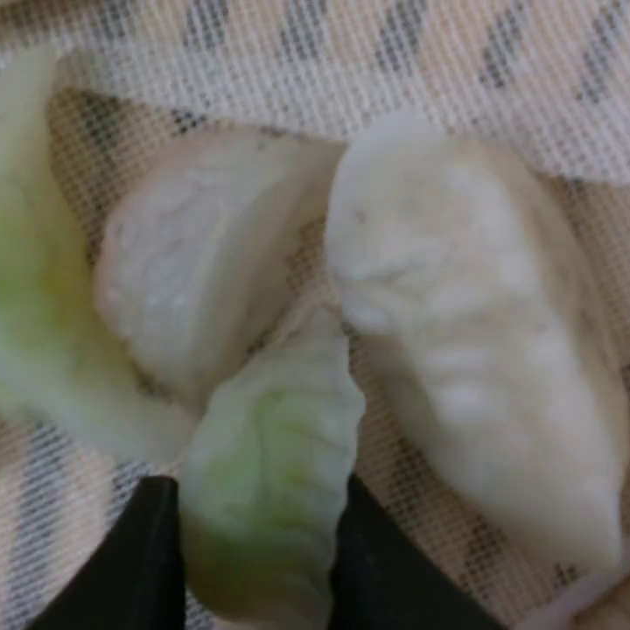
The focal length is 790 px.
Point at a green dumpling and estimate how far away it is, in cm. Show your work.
Position in the image: (268, 473)
Edges: (187, 454), (347, 480)
Apparent size = sqrt((347 - 187)^2 + (480 - 454)^2) = 162 px
Actual size ≈ 2.0 cm
Depth = focal length * actual size / apparent size = 790 * 2.0 / 162 = 9.8 cm
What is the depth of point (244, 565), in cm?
9.6
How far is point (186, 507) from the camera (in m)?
0.10
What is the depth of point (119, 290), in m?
0.10
